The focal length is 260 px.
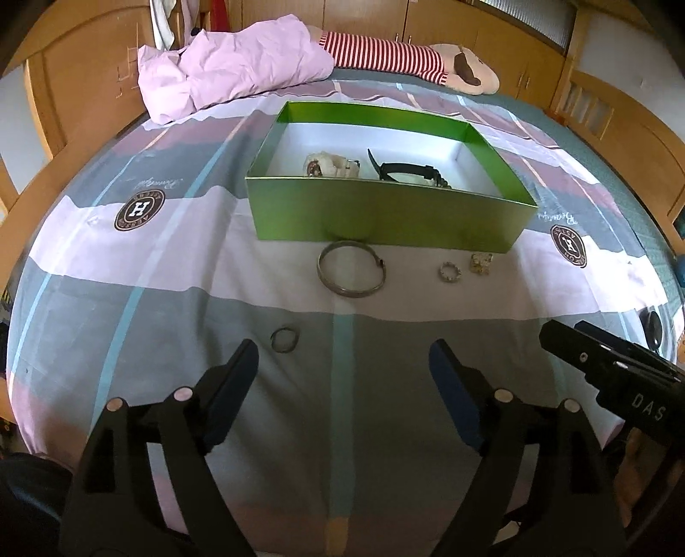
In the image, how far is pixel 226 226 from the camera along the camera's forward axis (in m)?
0.25

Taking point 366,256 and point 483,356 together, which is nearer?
point 483,356

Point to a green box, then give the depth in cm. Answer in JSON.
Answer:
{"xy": [385, 214], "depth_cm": 22.0}

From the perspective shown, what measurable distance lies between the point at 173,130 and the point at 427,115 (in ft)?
1.61

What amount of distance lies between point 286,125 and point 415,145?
19.2cm

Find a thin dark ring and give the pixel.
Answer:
(284,340)

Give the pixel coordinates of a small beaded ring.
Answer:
(450, 272)

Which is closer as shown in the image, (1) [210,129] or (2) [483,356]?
(2) [483,356]

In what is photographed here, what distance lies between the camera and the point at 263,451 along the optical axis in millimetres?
137

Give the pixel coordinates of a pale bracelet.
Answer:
(329, 165)

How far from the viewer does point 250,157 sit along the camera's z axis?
1.094ft

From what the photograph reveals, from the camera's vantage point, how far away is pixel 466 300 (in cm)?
22.0

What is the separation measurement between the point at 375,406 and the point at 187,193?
1.032 ft

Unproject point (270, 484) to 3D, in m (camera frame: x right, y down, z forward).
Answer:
(-0.046, 0.136, 0.123)

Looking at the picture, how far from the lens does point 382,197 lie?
0.20 m

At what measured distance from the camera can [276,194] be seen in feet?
0.66

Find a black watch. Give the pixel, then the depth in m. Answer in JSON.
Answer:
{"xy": [407, 169], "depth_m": 0.306}

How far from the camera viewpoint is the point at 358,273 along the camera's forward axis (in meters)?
0.23

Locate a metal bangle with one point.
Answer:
[351,267]

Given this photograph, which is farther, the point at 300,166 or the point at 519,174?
the point at 519,174

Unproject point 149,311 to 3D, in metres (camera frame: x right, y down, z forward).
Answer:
(-0.171, 0.035, 0.187)

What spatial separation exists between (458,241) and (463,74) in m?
0.98

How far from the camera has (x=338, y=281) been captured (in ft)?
0.73
